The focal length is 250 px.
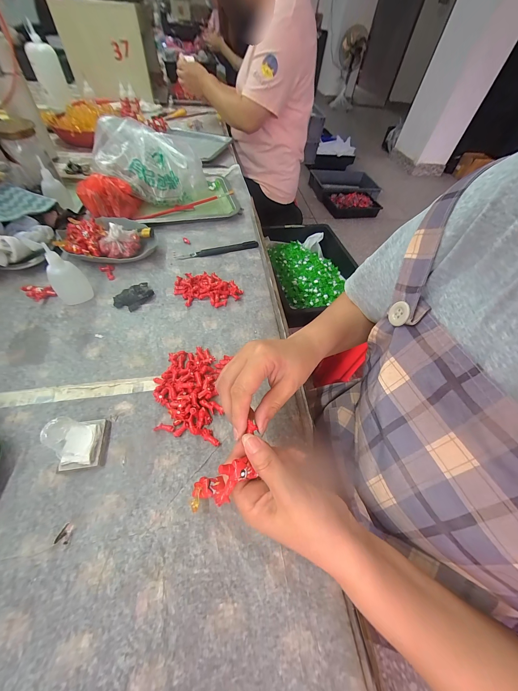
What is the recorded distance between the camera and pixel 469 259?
200 mm

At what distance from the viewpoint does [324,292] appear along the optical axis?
2.660 feet

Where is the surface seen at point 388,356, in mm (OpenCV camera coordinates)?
(127, 10, 246)

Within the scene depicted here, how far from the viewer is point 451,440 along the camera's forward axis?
19.5cm

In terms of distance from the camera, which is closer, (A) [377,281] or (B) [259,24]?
(A) [377,281]

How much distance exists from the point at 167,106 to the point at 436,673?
1.583 metres

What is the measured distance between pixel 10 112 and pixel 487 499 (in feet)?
3.637

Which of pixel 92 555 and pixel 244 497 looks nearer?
pixel 244 497

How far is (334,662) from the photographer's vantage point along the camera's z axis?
196mm

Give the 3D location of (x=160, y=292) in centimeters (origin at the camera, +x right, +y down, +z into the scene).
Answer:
(-16.7, -8.9, 42.5)

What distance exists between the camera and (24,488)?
0.249 m

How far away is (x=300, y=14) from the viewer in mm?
693

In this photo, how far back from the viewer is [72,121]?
2.354ft

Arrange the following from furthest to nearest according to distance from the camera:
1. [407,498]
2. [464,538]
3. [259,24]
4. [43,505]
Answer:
[259,24], [43,505], [407,498], [464,538]

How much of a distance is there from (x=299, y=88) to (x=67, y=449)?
44.08 inches

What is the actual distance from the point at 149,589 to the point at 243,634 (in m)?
0.085

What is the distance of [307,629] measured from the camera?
0.206 m

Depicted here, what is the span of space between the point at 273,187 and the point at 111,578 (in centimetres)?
113.8

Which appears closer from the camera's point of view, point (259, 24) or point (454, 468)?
point (454, 468)

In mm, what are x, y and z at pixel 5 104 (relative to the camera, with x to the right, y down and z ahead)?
(-600, -570, 594)

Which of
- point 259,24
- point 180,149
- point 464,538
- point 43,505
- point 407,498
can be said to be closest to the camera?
point 464,538

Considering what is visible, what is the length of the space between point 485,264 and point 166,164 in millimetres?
607

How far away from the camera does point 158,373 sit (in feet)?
1.100
